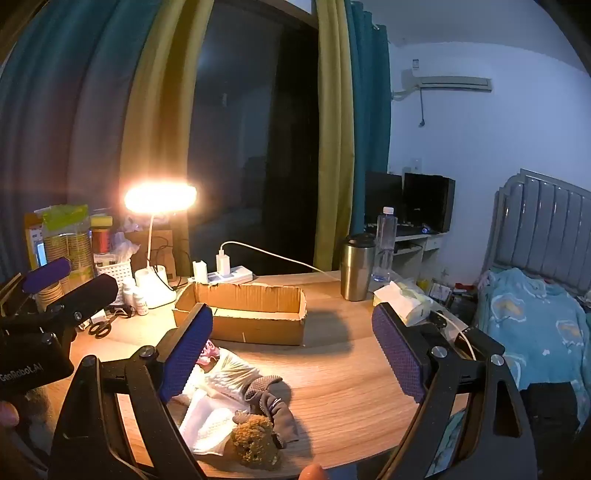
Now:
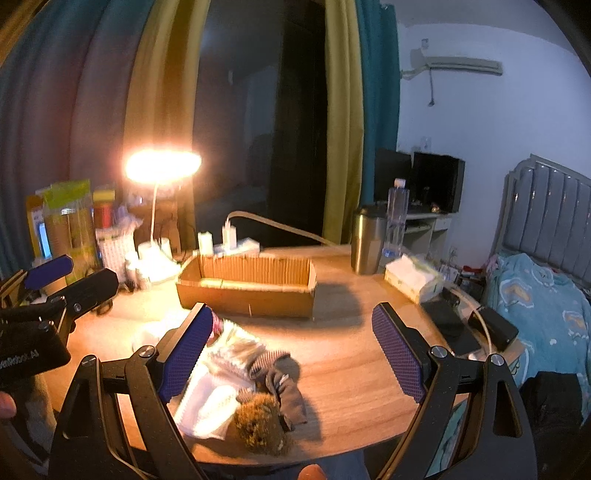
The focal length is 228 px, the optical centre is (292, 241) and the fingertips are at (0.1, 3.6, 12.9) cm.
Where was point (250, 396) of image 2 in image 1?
[246, 417]
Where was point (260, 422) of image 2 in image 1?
[255, 440]
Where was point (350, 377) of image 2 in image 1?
[338, 400]
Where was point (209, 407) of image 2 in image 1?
[207, 427]
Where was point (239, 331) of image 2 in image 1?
[234, 357]
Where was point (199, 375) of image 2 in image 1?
[197, 397]
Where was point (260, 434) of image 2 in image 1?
[255, 451]
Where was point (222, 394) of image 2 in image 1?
[220, 416]
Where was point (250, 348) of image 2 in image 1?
[245, 373]
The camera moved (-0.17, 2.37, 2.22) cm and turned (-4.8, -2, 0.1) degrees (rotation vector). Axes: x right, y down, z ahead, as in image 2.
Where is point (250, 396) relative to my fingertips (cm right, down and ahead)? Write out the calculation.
Same point in image 1: (246, 417)
Lens distortion: too large to triangulate
Depth by eye ≈ 21.1 cm
Right of the camera ≈ -4.7 cm
Down from the camera ≈ 17.4 cm
From the fingertips = (right, down, depth) − fingertips = (-4.7, 17.4, 21.1) − (0.1, 3.6, 12.9) = (-4.8, 13.8, 8.2) cm
If I closed now, would that point be between the fingertips? no
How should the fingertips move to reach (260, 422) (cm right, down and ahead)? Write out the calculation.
Same point in image 1: (255, 440)
Lens distortion: too large to triangulate
Depth by eye ≈ 17.0 cm
Right of the camera ≈ -3.1 cm
Down from the camera ≈ 17.8 cm
From the fingertips = (right, down, depth) − fingertips = (-3.1, 17.8, 17.0) − (0.1, 3.6, 12.9) = (-3.2, 14.2, 4.1) cm
If I closed now, would that point be between the fingertips? no
